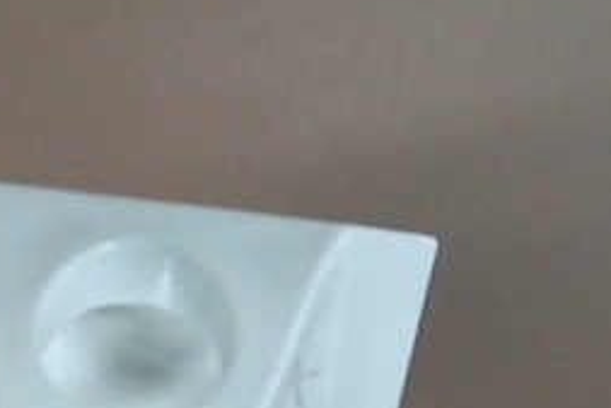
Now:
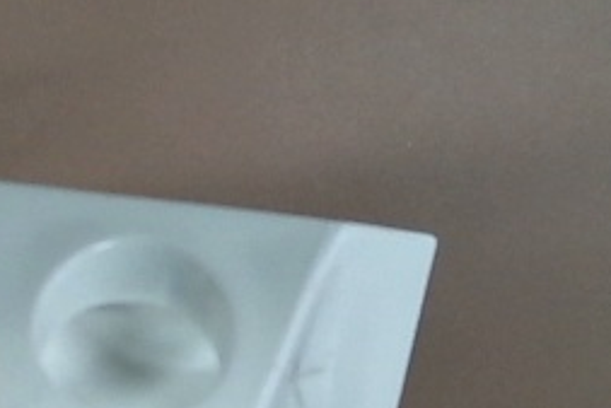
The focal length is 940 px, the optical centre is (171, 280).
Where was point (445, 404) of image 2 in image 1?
hidden
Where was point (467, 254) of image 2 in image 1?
hidden
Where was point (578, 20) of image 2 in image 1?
[234, 32]
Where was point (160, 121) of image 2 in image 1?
out of view
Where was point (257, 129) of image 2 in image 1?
out of view
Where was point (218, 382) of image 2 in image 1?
moved
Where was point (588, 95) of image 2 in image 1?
[249, 101]
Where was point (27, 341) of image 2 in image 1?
moved
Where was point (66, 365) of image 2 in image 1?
moved
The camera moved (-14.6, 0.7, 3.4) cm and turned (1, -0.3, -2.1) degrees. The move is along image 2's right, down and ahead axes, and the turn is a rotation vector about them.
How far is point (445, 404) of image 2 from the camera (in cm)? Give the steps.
Same point in image 1: hidden, so can't triangulate
Estimated depth ≈ 42.1 cm
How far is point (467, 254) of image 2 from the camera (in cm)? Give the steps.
Same point in image 1: hidden, so can't triangulate
Estimated depth ≈ 41.7 cm
